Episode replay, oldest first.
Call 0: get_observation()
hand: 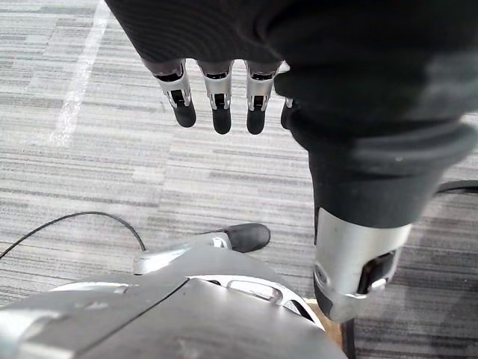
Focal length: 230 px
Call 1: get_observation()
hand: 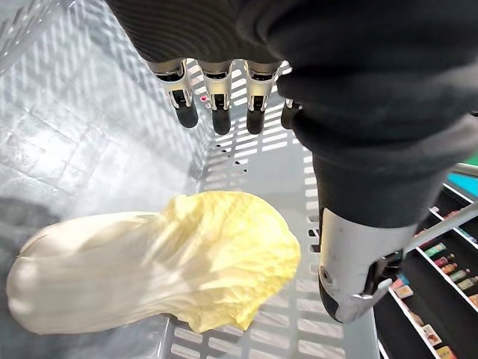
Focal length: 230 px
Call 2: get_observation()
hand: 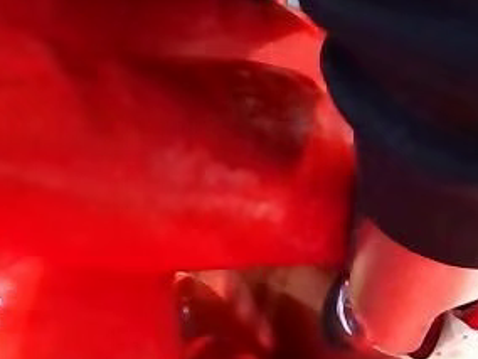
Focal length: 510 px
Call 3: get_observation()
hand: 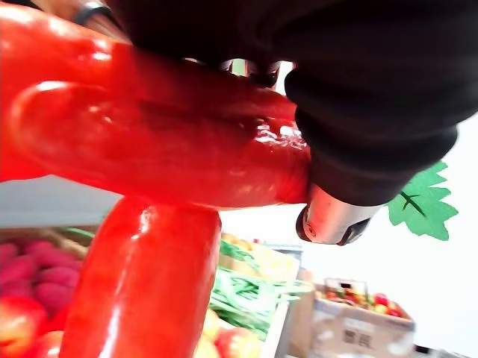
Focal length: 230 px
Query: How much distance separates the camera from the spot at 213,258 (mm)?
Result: Around 94 millimetres.
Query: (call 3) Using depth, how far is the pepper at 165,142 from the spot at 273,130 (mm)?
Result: Around 41 millimetres.
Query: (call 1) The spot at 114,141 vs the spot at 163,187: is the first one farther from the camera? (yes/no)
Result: no
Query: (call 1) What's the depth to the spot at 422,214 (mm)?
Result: Estimated at 115 millimetres.
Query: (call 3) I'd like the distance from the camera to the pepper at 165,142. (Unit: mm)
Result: That's 68 millimetres.
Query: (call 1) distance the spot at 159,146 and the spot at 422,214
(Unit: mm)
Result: 286 millimetres
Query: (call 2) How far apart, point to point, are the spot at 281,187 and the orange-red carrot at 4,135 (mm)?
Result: ~50 millimetres
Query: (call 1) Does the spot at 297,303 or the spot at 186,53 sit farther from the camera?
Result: The spot at 297,303, it's more distant.
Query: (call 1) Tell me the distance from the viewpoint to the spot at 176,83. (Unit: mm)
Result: Estimated at 122 millimetres.
